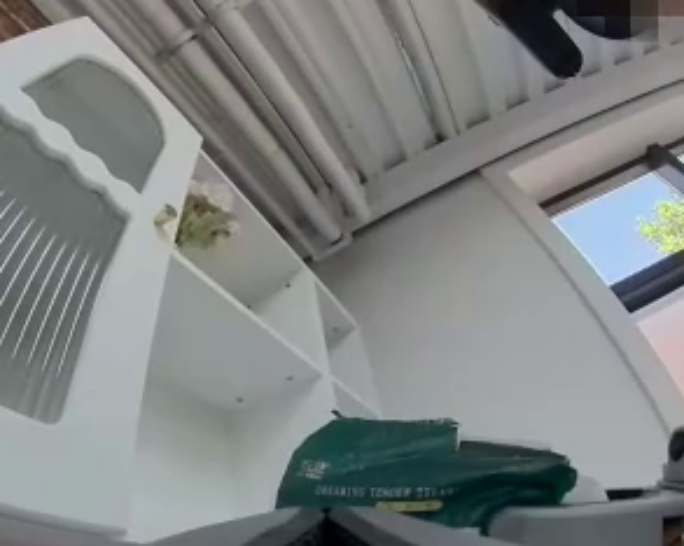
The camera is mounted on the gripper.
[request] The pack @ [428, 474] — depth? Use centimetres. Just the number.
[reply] 15.3
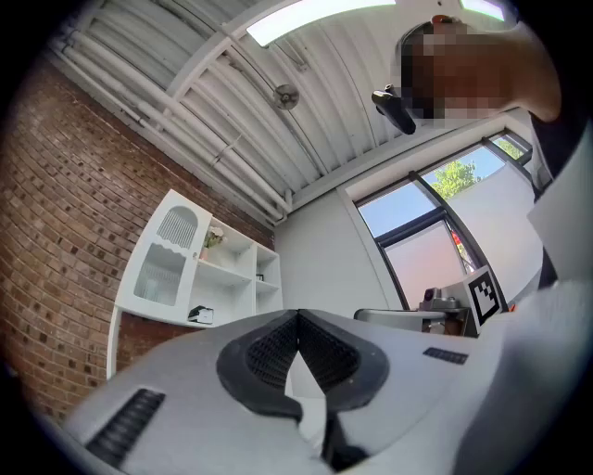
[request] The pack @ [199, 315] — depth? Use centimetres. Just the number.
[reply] 55.1
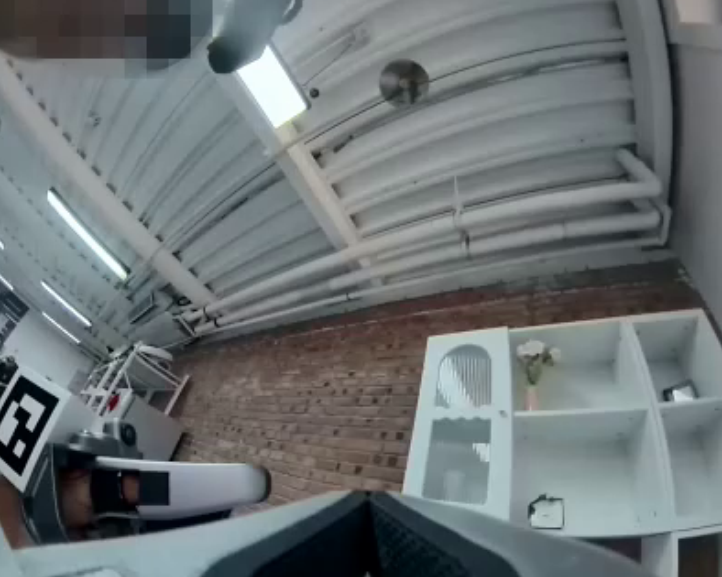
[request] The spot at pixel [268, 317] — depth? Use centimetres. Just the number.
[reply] 250.5
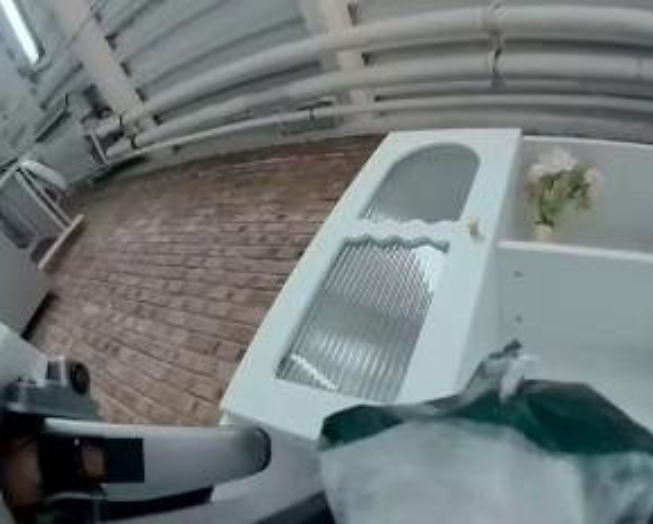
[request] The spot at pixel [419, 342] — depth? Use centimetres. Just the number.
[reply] 39.1
